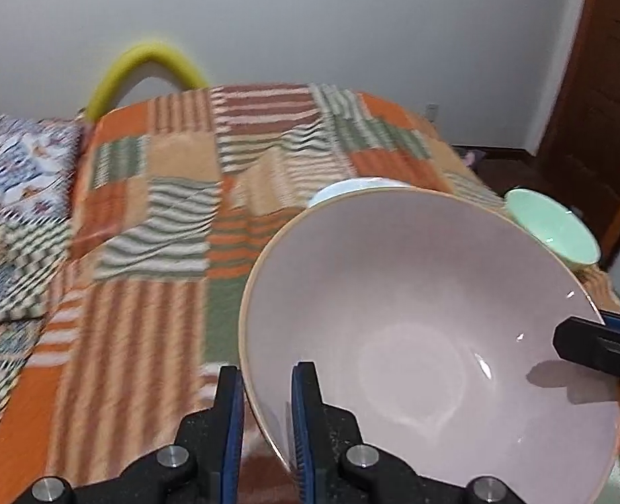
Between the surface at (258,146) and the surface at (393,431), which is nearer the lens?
The surface at (393,431)

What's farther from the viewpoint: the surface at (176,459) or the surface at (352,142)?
The surface at (352,142)

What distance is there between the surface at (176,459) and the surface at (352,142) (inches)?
Around 26.7 inches

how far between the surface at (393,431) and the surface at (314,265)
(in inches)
Around 3.0 inches

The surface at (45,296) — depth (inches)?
Around 16.5 inches

